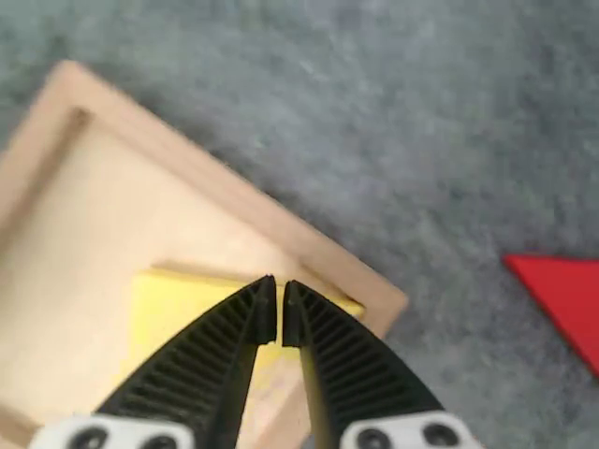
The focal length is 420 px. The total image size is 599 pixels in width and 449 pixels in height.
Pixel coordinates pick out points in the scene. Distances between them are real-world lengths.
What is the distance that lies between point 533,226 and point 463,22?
0.226ft

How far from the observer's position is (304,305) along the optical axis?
11.4 cm

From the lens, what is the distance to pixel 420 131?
135 millimetres

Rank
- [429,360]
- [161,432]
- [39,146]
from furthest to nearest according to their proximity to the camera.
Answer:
[429,360]
[39,146]
[161,432]

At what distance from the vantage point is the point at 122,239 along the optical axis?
0.444 feet

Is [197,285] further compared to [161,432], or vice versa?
[197,285]

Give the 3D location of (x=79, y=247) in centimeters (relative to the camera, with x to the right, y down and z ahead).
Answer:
(-6.8, 0.9, 13.6)

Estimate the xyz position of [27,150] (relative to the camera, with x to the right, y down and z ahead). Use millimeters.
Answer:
(-79, -20, 126)

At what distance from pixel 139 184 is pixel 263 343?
0.206 ft

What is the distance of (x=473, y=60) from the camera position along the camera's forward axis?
0.132 metres

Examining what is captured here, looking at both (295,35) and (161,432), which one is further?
(295,35)

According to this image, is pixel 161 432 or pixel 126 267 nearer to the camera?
pixel 161 432

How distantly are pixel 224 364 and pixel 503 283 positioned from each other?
3.91 inches

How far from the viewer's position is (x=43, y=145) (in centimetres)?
12.5

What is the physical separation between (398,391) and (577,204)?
0.098m

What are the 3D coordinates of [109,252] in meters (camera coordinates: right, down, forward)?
(-0.059, 0.010, 0.136)

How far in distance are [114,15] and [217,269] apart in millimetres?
83

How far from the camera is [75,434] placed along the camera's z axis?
72 millimetres

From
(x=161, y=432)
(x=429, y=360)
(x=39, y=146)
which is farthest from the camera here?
(x=429, y=360)

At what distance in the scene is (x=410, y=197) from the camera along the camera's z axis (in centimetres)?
13.8

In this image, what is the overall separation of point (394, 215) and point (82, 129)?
100 mm

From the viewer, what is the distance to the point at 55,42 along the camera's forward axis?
0.127 m

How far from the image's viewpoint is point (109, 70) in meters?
0.129
